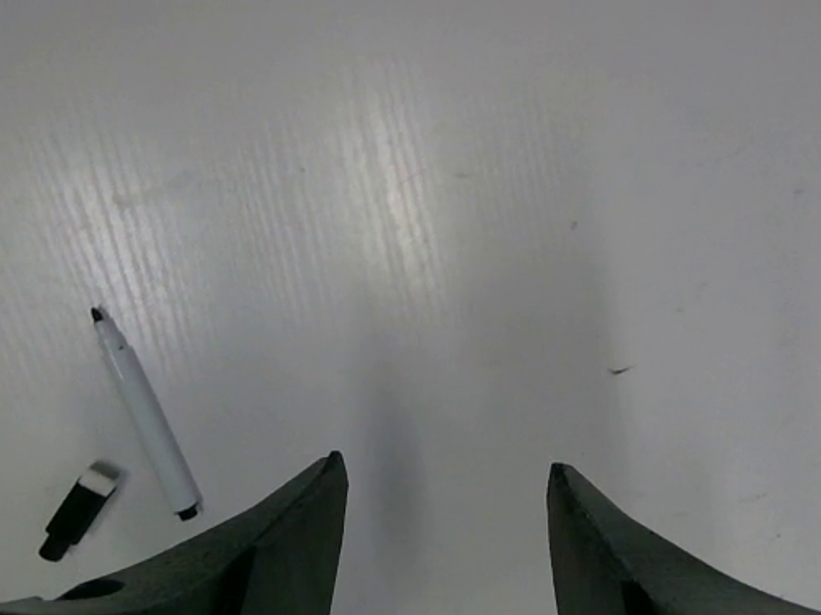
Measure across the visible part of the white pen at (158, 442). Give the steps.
Physical span ~ 9.0 cm
Opposite edges: (97, 306), (193, 517)
Apparent span = sqrt((193 - 97)**2 + (517 - 306)**2) = 232 px
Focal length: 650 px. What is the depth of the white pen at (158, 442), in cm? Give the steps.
Distance from the camera = focal length * physical span / apparent span = 650 * 9.0 / 232 = 25.2 cm
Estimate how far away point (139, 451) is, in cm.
25.3
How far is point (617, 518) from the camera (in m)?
0.11
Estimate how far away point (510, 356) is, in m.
0.28
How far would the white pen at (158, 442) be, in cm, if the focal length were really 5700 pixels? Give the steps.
Distance from the camera = focal length * physical span / apparent span = 5700 * 9.0 / 232 = 221.1 cm
